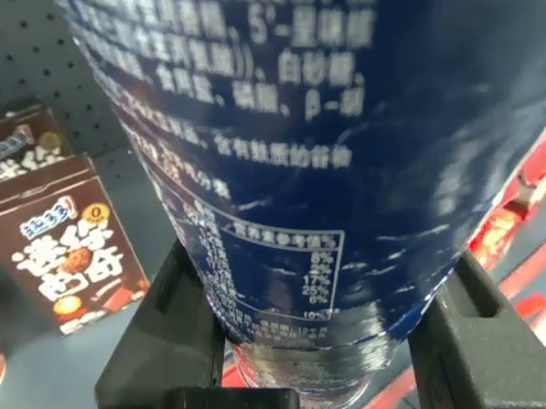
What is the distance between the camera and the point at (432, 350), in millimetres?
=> around 81 mm
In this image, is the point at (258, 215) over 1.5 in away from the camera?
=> yes
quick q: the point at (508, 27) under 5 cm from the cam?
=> yes
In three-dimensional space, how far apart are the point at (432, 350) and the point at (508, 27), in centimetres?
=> around 6.5 cm
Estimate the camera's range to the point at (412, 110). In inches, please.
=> around 1.5 in
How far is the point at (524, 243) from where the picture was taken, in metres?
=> around 0.854 m
